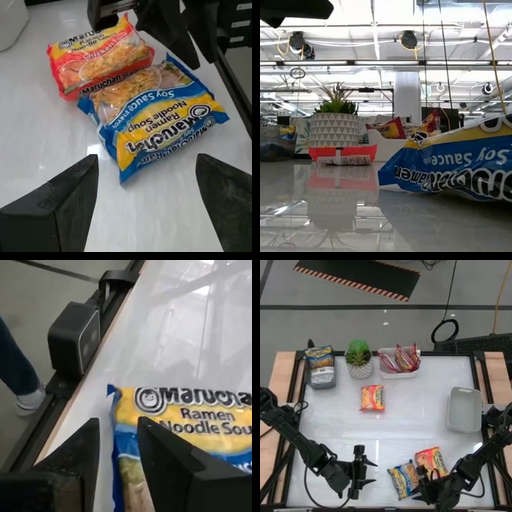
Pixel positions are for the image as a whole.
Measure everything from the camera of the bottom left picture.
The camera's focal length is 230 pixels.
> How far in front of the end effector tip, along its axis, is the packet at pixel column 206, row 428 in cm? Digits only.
2.6
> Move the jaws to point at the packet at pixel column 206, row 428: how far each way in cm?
right: 5.8 and down: 1.7
